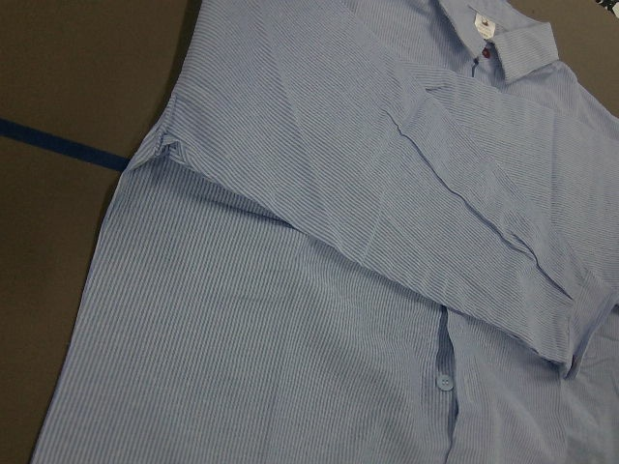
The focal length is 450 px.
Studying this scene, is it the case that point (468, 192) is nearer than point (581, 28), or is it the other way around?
point (468, 192)

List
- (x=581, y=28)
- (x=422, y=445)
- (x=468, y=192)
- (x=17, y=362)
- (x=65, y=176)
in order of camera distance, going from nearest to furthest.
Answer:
1. (x=17, y=362)
2. (x=65, y=176)
3. (x=422, y=445)
4. (x=468, y=192)
5. (x=581, y=28)

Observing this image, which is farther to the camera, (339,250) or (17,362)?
(339,250)

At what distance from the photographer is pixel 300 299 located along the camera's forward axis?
1.010 feet

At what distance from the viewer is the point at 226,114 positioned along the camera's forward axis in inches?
11.78

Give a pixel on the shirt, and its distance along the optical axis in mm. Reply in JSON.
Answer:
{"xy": [290, 291], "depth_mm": 307}

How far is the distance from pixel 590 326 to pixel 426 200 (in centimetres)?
22.4

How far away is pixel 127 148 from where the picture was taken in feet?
0.942

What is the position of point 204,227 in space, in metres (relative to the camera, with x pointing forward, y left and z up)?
(0.297, 0.070, 0.005)

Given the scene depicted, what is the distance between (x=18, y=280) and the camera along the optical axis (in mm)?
249

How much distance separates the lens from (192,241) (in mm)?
292

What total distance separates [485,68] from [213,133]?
302mm

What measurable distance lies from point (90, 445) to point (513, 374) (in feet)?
1.068

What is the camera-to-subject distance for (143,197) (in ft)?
0.937

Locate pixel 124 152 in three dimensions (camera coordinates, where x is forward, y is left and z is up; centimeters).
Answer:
(28.6, 11.8, 5.2)

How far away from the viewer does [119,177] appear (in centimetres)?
28.3

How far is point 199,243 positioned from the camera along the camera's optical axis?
29.4 cm

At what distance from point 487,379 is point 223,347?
219mm
